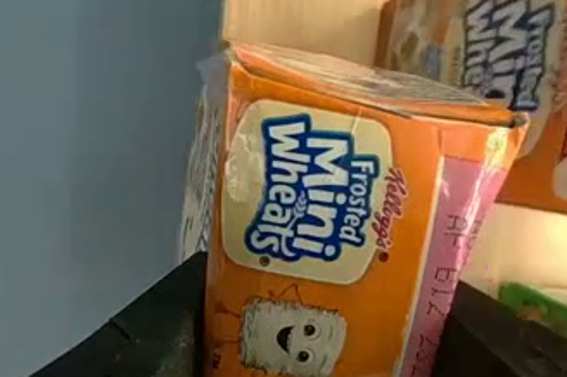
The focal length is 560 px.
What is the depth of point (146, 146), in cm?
25.4
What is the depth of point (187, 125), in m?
0.257
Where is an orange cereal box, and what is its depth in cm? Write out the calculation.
Location: (365, 153)
Endpoints: (207, 270), (452, 290)
Size in pixels = √((452 − 207)² + (290 − 270)²) = 246 px
Real size ≈ 3.4 cm
Depth = focal length × real size / size in pixels = 560 × 3.4 / 246 = 7.7 cm
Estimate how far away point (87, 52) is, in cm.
24.6
